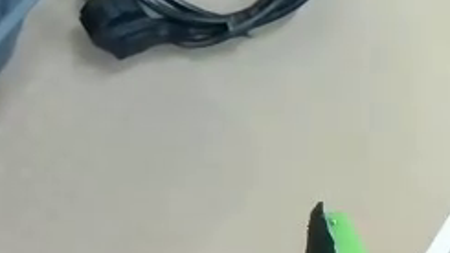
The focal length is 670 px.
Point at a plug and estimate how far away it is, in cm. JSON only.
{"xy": [116, 22], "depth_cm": 38.9}
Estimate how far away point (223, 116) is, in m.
0.423
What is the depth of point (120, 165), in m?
0.405
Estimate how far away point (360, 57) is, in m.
0.449
